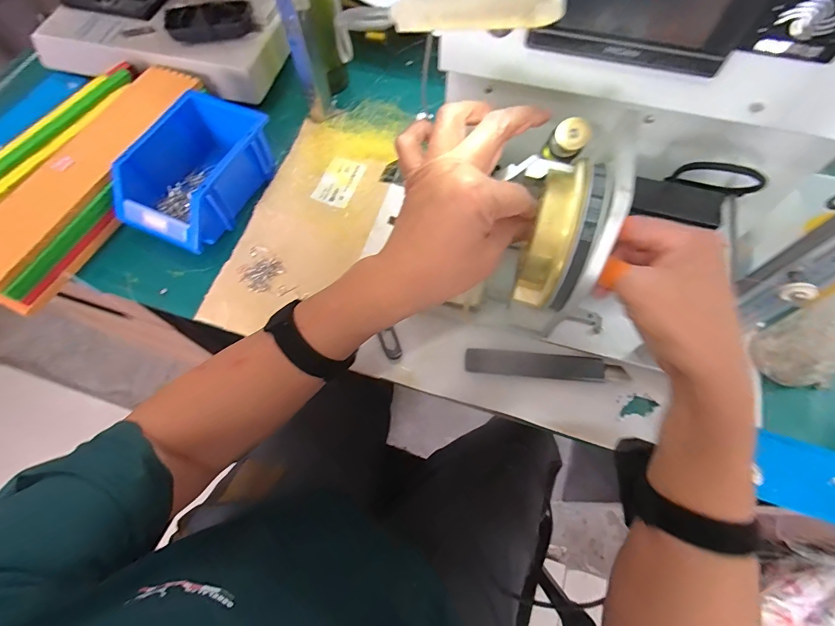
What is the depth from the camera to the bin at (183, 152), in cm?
51.7
